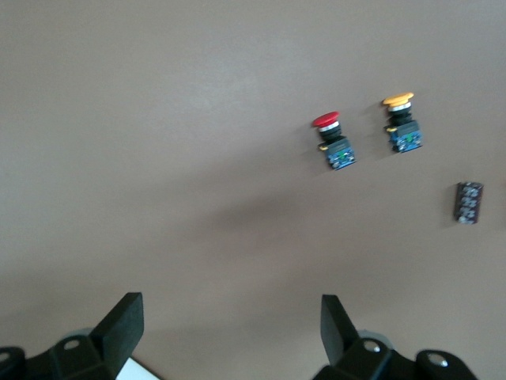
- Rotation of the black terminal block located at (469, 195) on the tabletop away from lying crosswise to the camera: 90°
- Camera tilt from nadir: 13°
